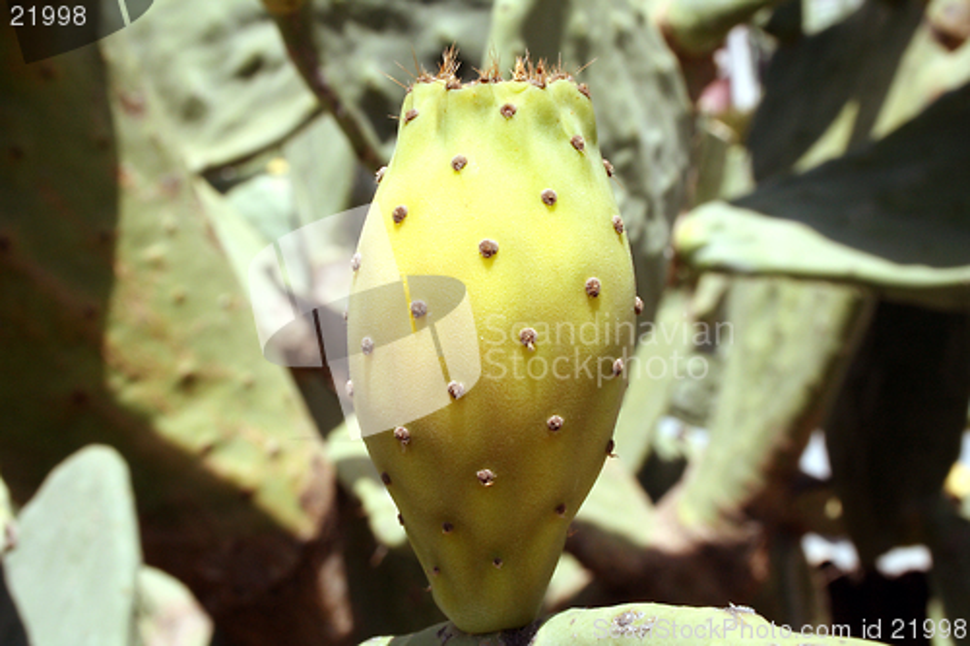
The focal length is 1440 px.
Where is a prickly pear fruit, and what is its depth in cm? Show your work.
Pixel: (522, 334)
Edge pixels: (484, 629), (495, 66)
Span in the image = √((495 − 484)² + (629 − 66)²) = 563 px
Real span ≈ 8.3 cm
Distance from the camera = focal length × real span ÷ span in the image = 1440 × 8.3 ÷ 563 = 21.2 cm
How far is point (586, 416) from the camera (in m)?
0.217
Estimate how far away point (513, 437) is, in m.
0.211
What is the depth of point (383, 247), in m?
0.213
